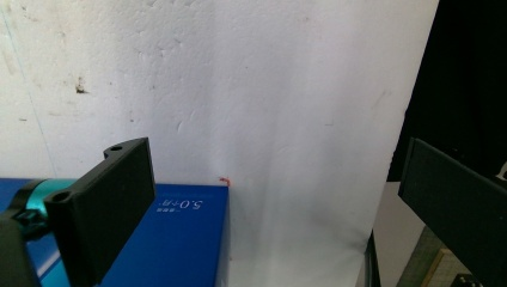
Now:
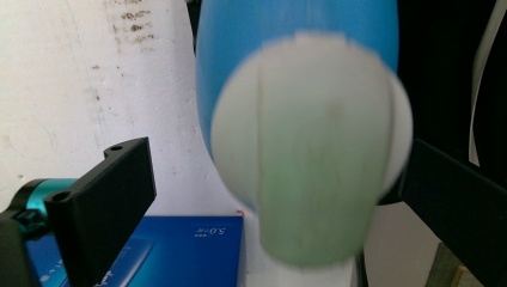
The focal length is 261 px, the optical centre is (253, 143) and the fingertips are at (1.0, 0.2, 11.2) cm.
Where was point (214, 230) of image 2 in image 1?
[187, 203]
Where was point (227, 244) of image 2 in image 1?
[207, 223]
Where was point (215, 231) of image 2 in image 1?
[188, 204]
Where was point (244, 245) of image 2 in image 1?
[228, 225]
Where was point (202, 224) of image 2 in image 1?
[171, 194]
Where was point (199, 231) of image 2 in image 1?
[164, 204]
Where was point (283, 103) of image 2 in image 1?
out of view
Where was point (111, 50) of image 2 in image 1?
out of view
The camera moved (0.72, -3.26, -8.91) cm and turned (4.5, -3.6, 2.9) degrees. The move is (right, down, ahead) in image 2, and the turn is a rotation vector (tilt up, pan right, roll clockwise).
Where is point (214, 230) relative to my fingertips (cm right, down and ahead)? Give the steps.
In image 1: (187, 203)
Lens distortion: small
Without the rotation = (187, 203) rotated by (-4.5, 3.6, -2.9) degrees = (207, 227)
Parallax in x = 207 − 214 = -7 px, too small to triangulate
Depth by eye ≈ 29.6 cm
Right of the camera = (x − centre x) × depth ÷ focal length = (214 − 253) × 29.6 ÷ 261 = -4.4 cm
Down from the camera = (y − centre y) × depth ÷ focal length = (230 − 143) × 29.6 ÷ 261 = 9.9 cm
From the fingertips = (right, down, depth) − fingertips = (-4.4, 9.9, 29.6) − (1.0, 0.2, 11.2) = (-5.4, 9.7, 18.4) cm
Would closing now pinch that exact spot? no
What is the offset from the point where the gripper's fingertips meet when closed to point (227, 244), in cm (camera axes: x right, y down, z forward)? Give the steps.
In image 1: (207, 223)
Lens distortion: small
Without the rotation = (207, 223) rotated by (-4.5, 3.6, -2.9) degrees = (227, 247)
Parallax in y = 247 − 244 = 3 px, too small to triangulate
Depth by eye ≈ 27.5 cm
Right of the camera = (x − centre x) × depth ÷ focal length = (227 − 253) × 27.5 ÷ 261 = -2.7 cm
Down from the camera = (y − centre y) × depth ÷ focal length = (244 − 143) × 27.5 ÷ 261 = 10.6 cm
From the fingertips = (right, down, depth) − fingertips = (-2.7, 10.6, 27.5) − (1.0, 0.2, 11.2) = (-3.7, 10.4, 16.3) cm
Would closing now pinch that exact spot? no
